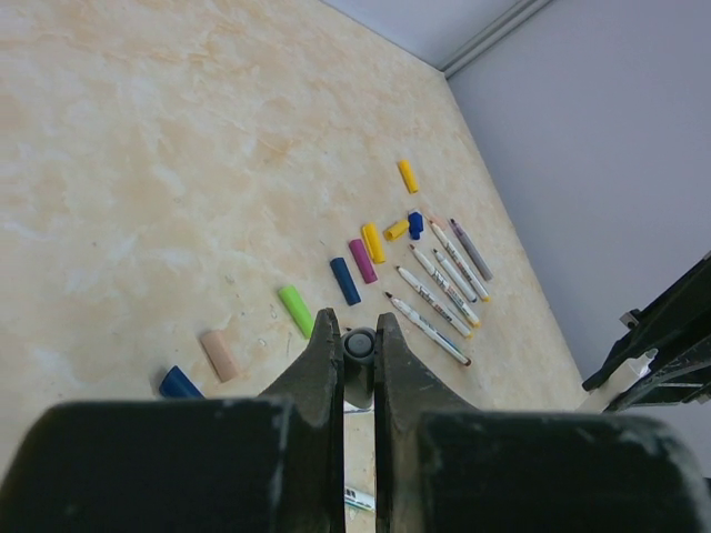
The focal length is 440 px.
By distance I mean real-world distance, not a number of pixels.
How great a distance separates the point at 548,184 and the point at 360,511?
69.1cm

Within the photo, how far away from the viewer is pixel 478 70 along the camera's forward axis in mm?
859

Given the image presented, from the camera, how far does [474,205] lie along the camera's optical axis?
68.6cm

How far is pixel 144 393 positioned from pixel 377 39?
0.618 m

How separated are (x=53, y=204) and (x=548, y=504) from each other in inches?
10.54

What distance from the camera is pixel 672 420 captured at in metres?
0.724

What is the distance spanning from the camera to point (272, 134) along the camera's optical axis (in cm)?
38.3

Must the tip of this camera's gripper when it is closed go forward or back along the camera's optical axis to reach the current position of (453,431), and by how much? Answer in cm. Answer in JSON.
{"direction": "back", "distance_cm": 11.6}

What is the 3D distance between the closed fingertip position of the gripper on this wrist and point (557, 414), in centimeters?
11.6

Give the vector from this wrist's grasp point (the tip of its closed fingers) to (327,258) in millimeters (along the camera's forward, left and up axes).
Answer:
(222, 30, 27)

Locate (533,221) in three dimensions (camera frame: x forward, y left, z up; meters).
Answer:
(0.822, -0.328, 0.087)

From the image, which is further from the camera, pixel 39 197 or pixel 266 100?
pixel 266 100

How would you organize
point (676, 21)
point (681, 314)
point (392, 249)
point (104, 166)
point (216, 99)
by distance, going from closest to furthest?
1. point (104, 166)
2. point (681, 314)
3. point (216, 99)
4. point (392, 249)
5. point (676, 21)

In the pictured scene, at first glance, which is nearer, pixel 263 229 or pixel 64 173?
pixel 64 173

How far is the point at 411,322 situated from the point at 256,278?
180 millimetres

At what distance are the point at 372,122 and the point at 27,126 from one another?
1.230ft

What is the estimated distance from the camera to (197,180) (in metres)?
0.302

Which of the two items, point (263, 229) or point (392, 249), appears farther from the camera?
point (392, 249)

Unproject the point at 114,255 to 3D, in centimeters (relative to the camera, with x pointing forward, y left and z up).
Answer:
(23.9, 13.7, 0.6)

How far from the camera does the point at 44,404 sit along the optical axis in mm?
192

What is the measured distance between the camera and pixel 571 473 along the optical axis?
31mm

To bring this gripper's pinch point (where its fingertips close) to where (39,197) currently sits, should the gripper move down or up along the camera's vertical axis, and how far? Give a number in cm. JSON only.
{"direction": "up", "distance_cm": 5.5}

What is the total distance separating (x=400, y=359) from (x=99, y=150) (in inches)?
9.69

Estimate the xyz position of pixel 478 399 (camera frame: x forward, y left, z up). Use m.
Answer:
(0.465, -0.126, -0.142)

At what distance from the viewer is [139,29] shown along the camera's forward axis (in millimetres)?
317

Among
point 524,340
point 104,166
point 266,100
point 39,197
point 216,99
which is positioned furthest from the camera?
point 524,340

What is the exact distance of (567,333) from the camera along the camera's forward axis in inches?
31.67
